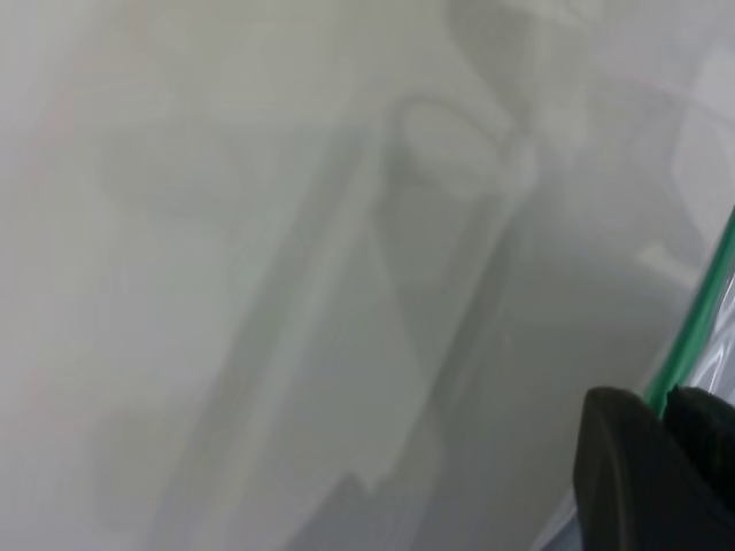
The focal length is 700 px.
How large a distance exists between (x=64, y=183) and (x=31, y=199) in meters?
0.010

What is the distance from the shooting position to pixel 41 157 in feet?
0.667

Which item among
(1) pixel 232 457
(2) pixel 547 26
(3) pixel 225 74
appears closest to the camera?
(1) pixel 232 457

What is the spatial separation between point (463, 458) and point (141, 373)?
0.316ft

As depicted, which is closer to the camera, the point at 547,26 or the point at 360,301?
the point at 360,301

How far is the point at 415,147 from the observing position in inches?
10.42

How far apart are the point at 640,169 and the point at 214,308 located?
20.4 cm

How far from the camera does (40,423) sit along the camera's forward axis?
17.5 centimetres

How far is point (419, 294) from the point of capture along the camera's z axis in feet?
0.776

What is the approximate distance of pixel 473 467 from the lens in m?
0.212

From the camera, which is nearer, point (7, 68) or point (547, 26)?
point (7, 68)

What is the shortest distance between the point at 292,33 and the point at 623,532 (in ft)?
0.702

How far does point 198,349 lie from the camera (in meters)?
0.198

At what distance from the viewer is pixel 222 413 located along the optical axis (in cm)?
19.2

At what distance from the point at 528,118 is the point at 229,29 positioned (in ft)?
0.417

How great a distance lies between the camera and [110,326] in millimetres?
191

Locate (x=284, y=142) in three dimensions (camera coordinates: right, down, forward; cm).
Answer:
(-3.1, -4.8, 24.1)

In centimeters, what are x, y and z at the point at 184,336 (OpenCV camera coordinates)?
(-5.3, 1.5, 19.8)

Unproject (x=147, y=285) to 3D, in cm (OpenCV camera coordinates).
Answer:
(-6.4, 0.0, 20.0)

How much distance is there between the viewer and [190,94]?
23.3cm

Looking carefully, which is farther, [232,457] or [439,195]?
[439,195]

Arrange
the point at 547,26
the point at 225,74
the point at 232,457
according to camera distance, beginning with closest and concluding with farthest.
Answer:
1. the point at 232,457
2. the point at 225,74
3. the point at 547,26

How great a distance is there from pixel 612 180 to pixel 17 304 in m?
0.232
